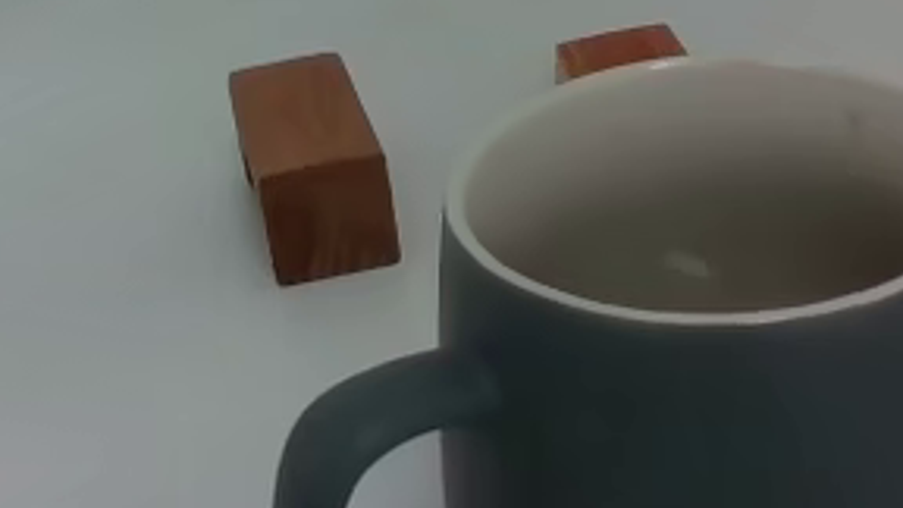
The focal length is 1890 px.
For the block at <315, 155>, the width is 3.0 centimetres.
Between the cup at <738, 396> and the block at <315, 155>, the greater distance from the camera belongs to the block.
